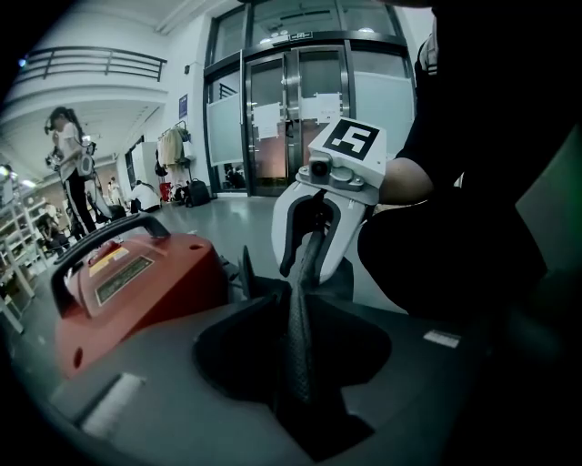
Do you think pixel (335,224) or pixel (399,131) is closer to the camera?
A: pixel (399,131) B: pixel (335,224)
B
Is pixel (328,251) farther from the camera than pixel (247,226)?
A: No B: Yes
A
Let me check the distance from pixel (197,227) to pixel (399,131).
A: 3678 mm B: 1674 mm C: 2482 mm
C
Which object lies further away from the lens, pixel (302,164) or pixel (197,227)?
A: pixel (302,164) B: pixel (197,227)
A
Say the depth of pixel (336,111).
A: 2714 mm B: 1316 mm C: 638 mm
B
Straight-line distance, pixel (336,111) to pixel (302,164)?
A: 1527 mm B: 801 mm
B
